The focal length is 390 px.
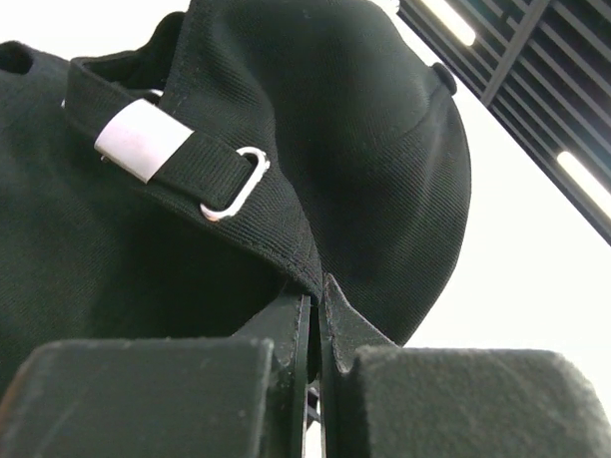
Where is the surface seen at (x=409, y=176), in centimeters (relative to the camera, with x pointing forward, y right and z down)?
(17.5, 4.7, -2.4)

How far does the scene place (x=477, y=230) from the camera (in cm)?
71.2

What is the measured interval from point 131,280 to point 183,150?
7.3 cm

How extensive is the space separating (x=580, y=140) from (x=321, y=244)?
2.562 metres

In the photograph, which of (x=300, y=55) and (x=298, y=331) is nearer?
(x=298, y=331)

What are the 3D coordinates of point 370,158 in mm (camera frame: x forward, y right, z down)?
(173, 29, -32)

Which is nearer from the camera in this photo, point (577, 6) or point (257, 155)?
point (257, 155)

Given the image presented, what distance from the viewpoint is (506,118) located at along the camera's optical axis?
8.467 feet

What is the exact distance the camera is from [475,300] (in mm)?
687

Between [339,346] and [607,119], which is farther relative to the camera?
[607,119]

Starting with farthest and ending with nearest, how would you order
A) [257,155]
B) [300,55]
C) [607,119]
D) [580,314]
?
[607,119]
[580,314]
[300,55]
[257,155]

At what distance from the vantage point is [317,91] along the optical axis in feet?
0.580

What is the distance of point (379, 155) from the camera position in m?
0.173

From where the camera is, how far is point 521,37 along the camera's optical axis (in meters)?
1.990

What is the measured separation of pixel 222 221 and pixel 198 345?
0.082m

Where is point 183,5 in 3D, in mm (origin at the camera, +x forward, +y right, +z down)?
(561, -175, -321)

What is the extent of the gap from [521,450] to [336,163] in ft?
0.514

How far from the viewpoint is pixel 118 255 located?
166mm

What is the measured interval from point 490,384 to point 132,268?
160 mm

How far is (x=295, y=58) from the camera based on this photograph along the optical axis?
0.569ft

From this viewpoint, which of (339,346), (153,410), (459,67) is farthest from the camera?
(459,67)

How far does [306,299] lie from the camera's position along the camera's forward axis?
0.111 metres
